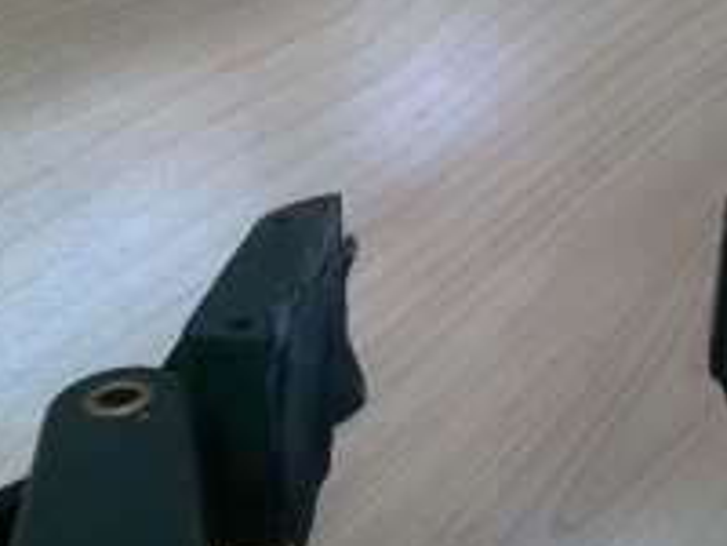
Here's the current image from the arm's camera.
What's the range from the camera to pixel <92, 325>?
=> 15.8 cm.
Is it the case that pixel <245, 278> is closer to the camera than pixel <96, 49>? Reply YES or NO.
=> YES.
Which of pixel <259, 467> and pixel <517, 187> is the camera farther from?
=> Pixel <517, 187>.
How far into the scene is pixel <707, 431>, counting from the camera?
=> 19.4 cm.
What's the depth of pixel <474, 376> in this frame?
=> 17.9 cm.
